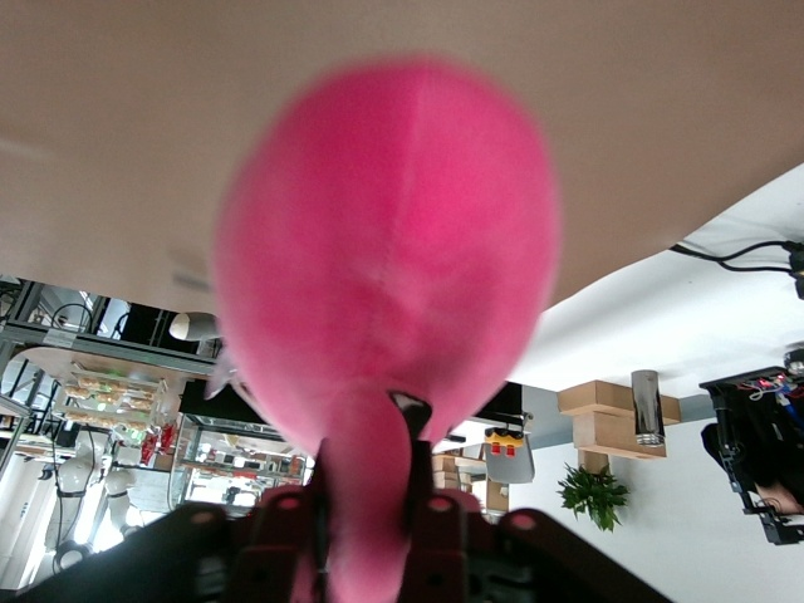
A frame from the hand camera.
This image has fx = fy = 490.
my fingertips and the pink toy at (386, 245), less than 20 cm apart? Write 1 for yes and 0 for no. 1
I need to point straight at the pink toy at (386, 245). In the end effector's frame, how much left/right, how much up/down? 0.4 cm to the right, 8.3 cm up
